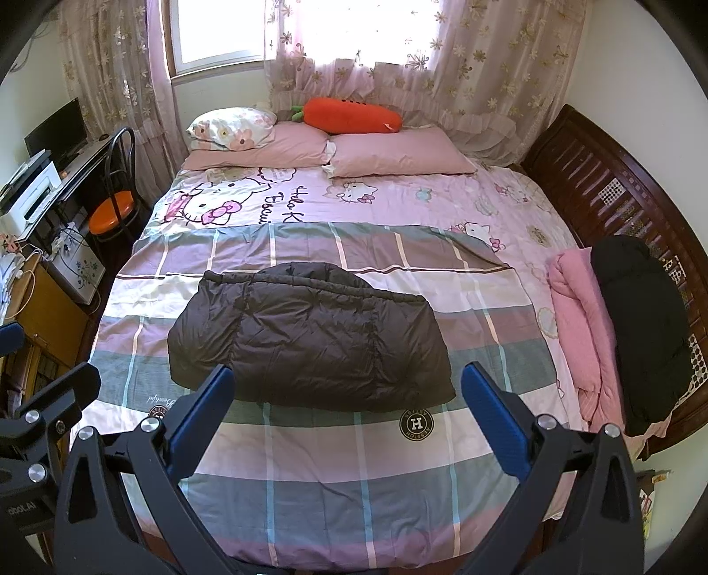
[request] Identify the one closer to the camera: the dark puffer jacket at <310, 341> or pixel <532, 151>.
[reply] the dark puffer jacket at <310, 341>
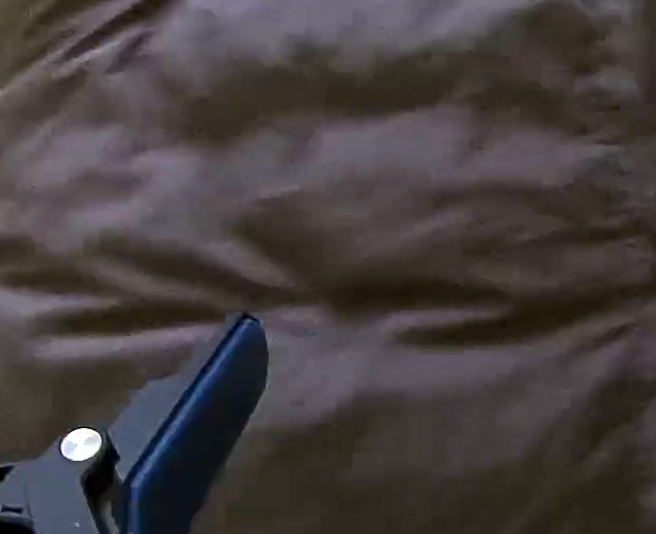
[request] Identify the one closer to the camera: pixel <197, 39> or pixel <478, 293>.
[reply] pixel <478, 293>
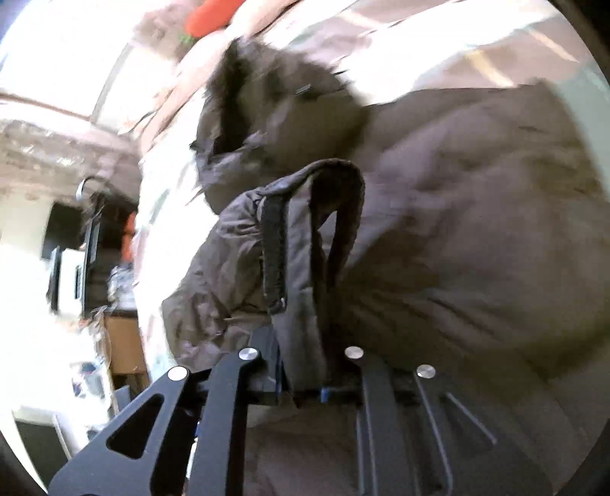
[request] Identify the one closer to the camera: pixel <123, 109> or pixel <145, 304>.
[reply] pixel <145, 304>
